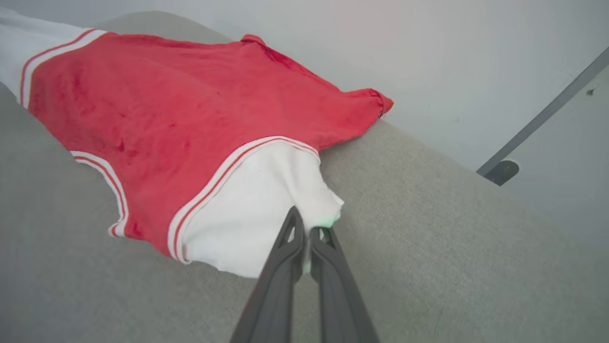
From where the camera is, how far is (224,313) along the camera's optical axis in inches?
7.95

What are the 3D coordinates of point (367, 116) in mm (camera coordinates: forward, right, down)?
(355, 95, -112)

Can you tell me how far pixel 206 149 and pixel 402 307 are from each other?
0.221 m

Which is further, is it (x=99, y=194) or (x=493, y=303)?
(x=99, y=194)

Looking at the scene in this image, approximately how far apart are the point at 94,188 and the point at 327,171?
270 millimetres

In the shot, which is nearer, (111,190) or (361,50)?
(111,190)

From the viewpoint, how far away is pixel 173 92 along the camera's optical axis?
232 mm

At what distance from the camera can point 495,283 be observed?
23.3 centimetres

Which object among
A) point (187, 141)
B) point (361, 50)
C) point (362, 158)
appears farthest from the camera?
point (361, 50)

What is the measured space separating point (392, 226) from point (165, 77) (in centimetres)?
29.2

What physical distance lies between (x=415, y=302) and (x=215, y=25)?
0.906m

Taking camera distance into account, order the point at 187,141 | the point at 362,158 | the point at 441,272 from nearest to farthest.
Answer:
1. the point at 187,141
2. the point at 441,272
3. the point at 362,158

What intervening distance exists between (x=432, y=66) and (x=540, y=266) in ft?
1.235

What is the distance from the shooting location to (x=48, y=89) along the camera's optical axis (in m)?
0.243

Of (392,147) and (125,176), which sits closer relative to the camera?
(125,176)

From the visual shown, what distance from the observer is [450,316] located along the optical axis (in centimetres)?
21.1

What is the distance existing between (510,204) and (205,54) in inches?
20.19

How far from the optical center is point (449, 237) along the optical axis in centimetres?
25.6

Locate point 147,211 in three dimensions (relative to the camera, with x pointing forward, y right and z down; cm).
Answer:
(18.3, -12.5, 1.7)

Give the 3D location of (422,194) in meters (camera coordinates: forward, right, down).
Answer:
(0.287, 0.146, 0.005)

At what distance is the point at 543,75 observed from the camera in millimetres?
349

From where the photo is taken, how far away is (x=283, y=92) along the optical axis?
35.2cm

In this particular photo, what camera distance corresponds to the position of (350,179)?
286 mm
